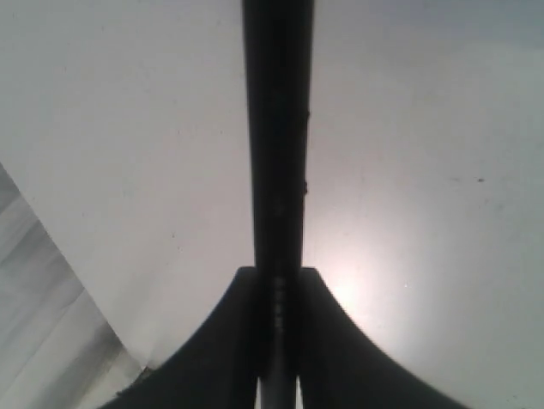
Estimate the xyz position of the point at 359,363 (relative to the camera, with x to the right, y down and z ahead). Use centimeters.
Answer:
(1.4, 2.6, 7.1)

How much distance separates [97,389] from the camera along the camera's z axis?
941mm

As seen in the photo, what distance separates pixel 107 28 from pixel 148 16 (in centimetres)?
3.0

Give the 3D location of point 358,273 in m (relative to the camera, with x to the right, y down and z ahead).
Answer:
(0.048, 0.039, 0.239)

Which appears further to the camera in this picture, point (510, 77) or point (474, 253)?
point (474, 253)

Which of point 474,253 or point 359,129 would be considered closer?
point 359,129

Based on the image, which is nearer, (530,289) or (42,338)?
(530,289)

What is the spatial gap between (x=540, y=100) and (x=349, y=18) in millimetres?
62

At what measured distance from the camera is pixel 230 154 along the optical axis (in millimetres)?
214

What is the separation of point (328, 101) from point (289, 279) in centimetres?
8.4

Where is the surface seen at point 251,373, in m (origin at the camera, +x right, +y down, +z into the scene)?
(-0.003, 0.026, 0.068)

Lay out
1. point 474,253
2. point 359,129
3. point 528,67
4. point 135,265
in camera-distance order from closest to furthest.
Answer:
point 528,67
point 359,129
point 474,253
point 135,265

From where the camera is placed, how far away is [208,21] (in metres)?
0.16

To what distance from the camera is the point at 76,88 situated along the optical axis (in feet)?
0.78

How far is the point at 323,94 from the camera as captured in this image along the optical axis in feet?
0.52

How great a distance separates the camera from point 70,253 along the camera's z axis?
1.656 ft

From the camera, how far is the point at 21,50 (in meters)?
0.24

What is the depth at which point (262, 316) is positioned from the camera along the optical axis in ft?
0.28

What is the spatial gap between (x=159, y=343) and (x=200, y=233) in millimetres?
404

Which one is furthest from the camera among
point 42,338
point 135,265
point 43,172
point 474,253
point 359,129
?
point 42,338

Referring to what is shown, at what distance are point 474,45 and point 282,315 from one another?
94 mm

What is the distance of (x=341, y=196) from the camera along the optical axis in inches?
7.76

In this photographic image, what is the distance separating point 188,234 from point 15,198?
313mm
